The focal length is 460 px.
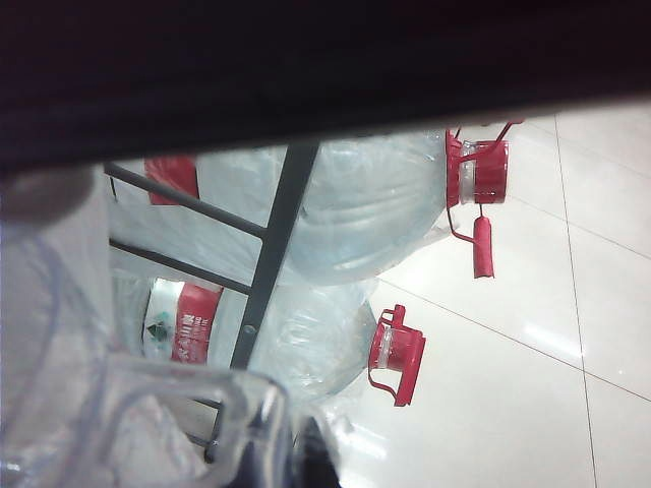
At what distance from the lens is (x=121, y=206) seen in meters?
0.472

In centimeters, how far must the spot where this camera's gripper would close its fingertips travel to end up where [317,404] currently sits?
59.8

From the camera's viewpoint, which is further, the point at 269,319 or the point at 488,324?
the point at 488,324

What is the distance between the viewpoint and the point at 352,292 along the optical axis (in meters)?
0.665

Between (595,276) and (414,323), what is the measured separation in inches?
26.28

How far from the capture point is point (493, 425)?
3.124ft

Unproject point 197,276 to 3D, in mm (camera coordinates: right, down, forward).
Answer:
(-149, 34, 505)

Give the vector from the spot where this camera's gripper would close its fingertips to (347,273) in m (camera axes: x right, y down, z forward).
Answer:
(0.022, -0.009, 0.366)

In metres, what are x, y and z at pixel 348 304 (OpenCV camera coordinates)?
(0.020, 0.084, 0.656)

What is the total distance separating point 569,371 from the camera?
1.104 meters

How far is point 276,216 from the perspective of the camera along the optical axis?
13.96 inches

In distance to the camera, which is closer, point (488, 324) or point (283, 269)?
point (283, 269)

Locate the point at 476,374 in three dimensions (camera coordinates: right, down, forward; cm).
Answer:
(31.5, 28.6, 102.5)

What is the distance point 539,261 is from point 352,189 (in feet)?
3.626

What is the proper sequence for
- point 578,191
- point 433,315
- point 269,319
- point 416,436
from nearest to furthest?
point 269,319
point 416,436
point 433,315
point 578,191

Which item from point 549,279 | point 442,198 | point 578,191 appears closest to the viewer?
point 442,198

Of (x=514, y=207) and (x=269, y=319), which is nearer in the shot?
(x=269, y=319)

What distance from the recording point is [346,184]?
407mm

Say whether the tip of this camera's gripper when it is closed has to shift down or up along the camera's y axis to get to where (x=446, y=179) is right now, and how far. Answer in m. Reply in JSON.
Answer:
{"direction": "up", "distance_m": 0.100}

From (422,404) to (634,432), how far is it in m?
0.514

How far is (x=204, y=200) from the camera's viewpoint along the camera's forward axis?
17.17 inches

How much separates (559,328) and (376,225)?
0.957 metres

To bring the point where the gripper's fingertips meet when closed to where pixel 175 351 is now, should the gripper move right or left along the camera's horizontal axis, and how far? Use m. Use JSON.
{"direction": "left", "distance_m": 0.216}

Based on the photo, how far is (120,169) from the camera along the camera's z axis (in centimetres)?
40.7

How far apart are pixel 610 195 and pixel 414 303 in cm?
107.8

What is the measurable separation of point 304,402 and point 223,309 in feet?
0.561

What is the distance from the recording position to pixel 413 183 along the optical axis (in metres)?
0.427
